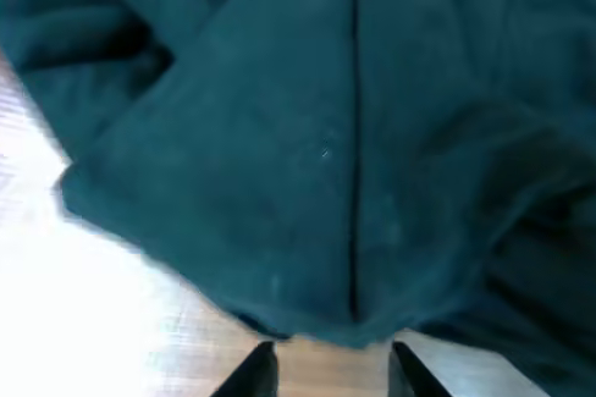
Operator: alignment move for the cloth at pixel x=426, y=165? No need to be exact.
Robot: 28 millimetres right and 34 millimetres up.
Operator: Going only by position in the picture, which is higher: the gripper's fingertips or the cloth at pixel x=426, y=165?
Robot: The cloth at pixel x=426, y=165.
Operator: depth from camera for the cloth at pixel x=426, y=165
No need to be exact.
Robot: 119 millimetres.
